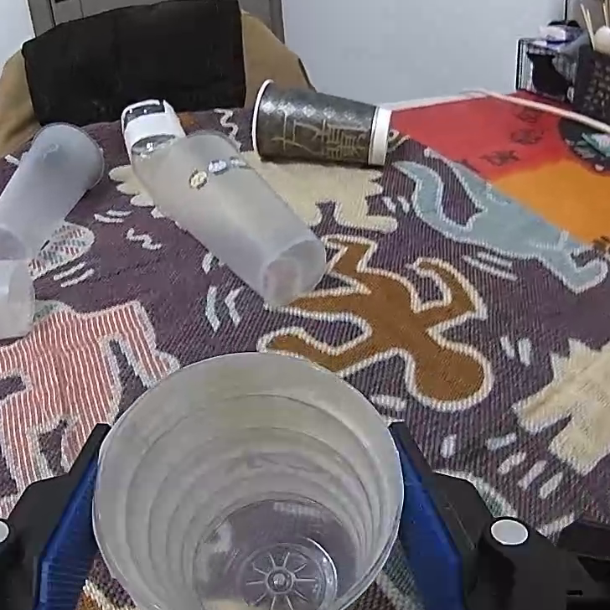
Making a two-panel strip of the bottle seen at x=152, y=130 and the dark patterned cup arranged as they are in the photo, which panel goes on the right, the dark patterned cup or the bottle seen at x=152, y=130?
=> the dark patterned cup
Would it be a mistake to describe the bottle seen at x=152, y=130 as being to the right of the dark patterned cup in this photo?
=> yes
